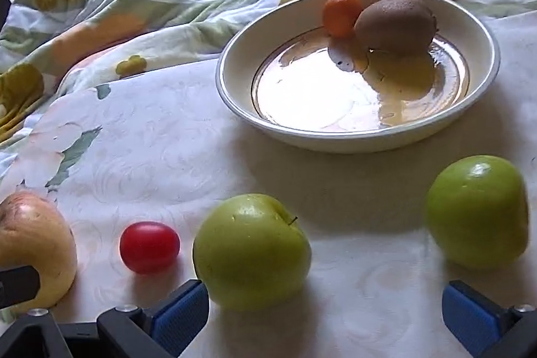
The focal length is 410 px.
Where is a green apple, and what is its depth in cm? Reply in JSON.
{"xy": [252, 257], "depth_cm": 16.5}
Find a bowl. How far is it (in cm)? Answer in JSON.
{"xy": [485, 71], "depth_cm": 23.8}
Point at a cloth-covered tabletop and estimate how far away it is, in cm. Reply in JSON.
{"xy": [373, 334], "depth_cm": 17.6}
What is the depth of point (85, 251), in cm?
23.1
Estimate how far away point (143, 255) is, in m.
0.202
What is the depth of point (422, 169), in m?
0.233
